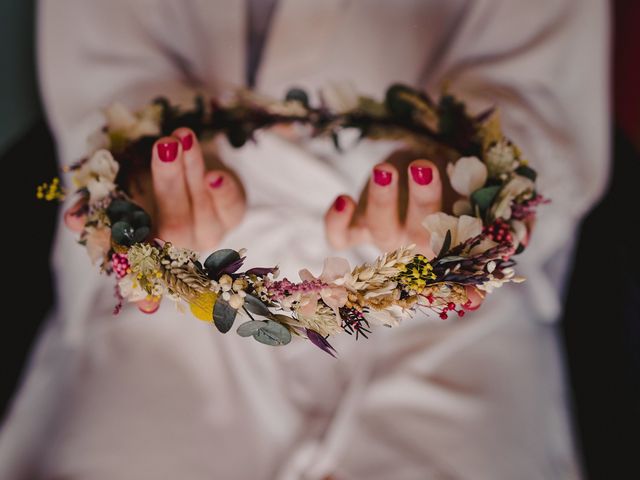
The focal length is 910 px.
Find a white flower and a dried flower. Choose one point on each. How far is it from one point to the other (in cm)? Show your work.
White flower: at (453, 226), depth ≈ 42.1 cm
Dried flower: at (467, 175), depth ≈ 44.3 cm
Difference in the image plane ≈ 2.7 cm
Depth difference = 44.3 − 42.1 = 2.2 cm
Distance = √(difference in the image plane² + depth difference²) = √(2.7² + 2.2²) = 3.5 cm
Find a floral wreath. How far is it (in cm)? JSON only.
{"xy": [337, 284], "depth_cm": 39.5}
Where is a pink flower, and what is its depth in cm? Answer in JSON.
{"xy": [331, 285], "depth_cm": 39.4}
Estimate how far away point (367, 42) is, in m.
0.585
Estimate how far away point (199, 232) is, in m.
0.469
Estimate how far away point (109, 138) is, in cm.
46.9
